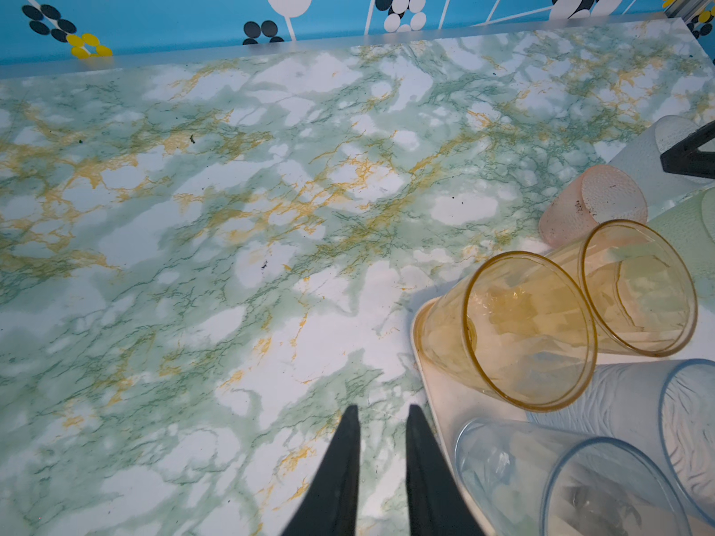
Prompt: Please report the distance between the lens and point (348, 236). (Unit: m) Number only.
Response: 0.322

Prompt: Distance of point (233, 39) from camera < 0.2 m?
Response: No

Prompt: From where the camera sits, does point (436, 33) lie nearer than point (125, 156)?
Response: No

Prompt: What is the distance between the camera and point (537, 30) in m? Number only.
Response: 0.429

Prompt: Where along the depth axis is point (256, 461), counting from the camera in m? Number only.
Response: 0.268

